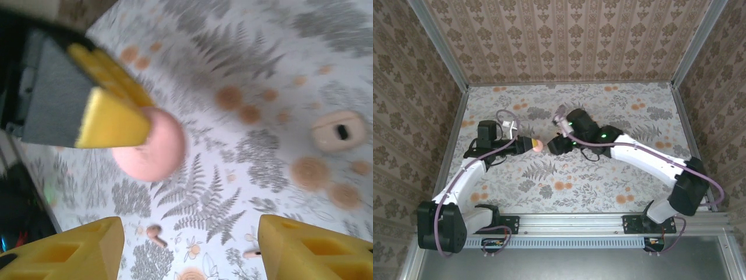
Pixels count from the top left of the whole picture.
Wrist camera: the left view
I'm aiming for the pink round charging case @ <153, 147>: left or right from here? left
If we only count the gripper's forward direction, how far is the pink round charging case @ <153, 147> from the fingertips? about 5.0 cm
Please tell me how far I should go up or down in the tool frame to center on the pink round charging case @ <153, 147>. 1.1 cm up
